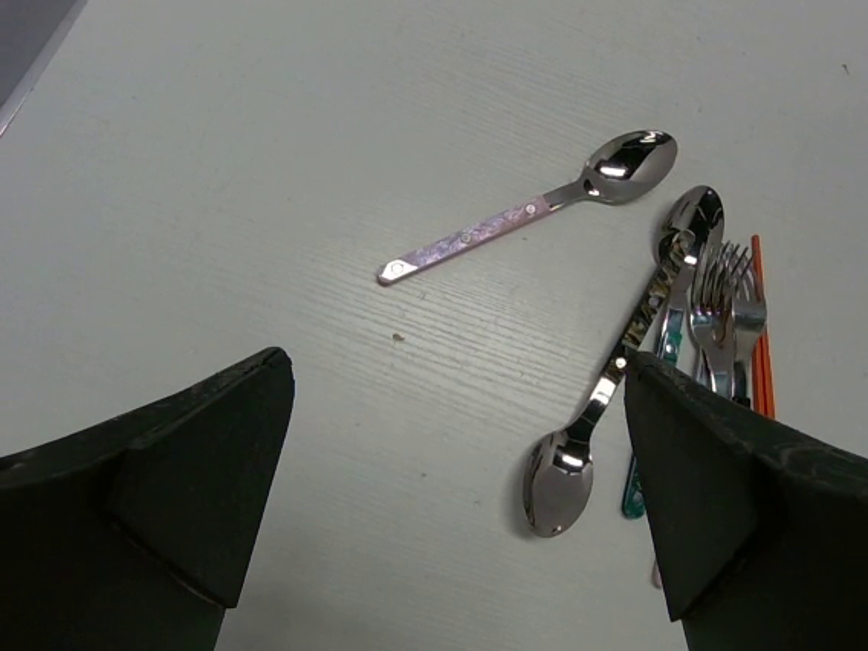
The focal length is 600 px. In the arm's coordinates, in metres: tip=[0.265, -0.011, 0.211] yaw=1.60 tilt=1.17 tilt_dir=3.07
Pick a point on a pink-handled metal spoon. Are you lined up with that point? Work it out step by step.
Pink-handled metal spoon: pixel (633, 161)
Spot straight below the gripper: (391, 419)
Gap right in the picture: about 0.142 m
Gap up in the picture: about 0.158 m
Picture right, in the arm's axes = (cos(yaw), sin(yaw)) = (cos(1.60), sin(1.60)) = (-0.029, 1.000)
Picture up, in the arm's axes = (-sin(yaw), cos(yaw)) = (-1.000, -0.029)
Move = gap right * picture right + gap up * picture up = 0.142 * (-0.029, 1.000) + 0.158 * (-1.000, -0.029) = (-0.162, 0.137) m
Target = tip + move = (0.265, -0.011) + (-0.162, 0.137) = (0.103, 0.126) m
Distance to move = sqrt((-0.162)^2 + 0.137^2) = 0.212 m
Lined up (within 0.02 m)? 0.212 >= 0.02, so no
